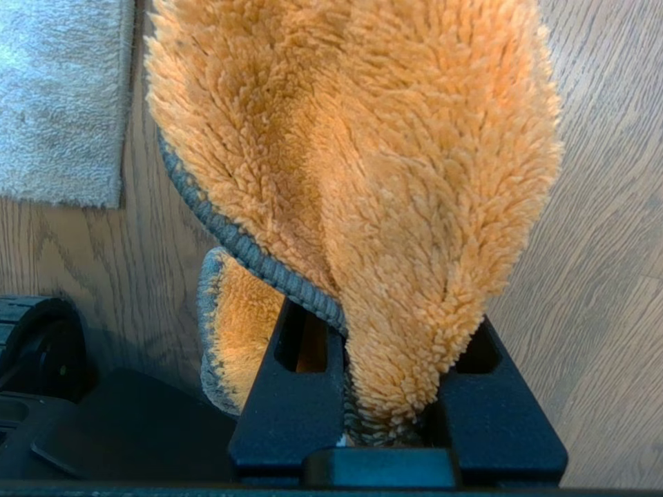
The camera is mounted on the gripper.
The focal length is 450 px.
**How far into the scene is the spot at <588, 280>, counting from the camera? Measure in cm. Just the number.**
47.9

**Of the spot at <573, 444> and the spot at <2, 244>, which lies nearer to the camera?**
spot at <2, 244>

**how far between the spot at <30, 353> and the spot at <2, 244>
Measure in cm. Just the number.**
13.2

**the depth at the spot at <650, 150>? Measure in cm. Just the number.**
41.6

**How far back is the spot at <599, 340> relative to the spot at <144, 177>, as seen by the camera? Measure in cm. Just the number.**
7.0

**Let me know the depth of the spot at <30, 353>. Measure in cm. Just the number.**
43.6

